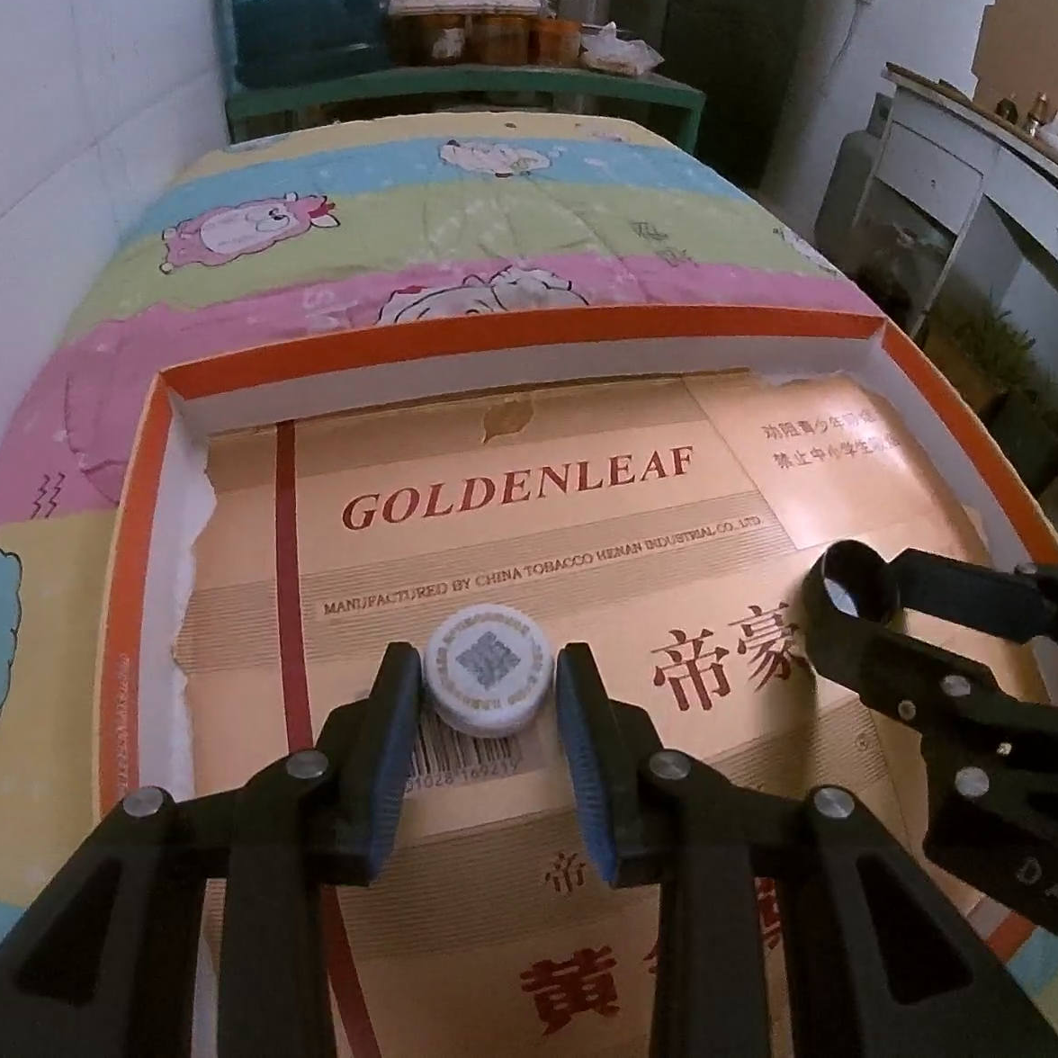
Of the two, the white cap and the cartoon quilt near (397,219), which one is farther back? cartoon quilt
How wide is the white cap where the fingers would close on it? Give it in m. No need to be exact. Just the number. 0.03
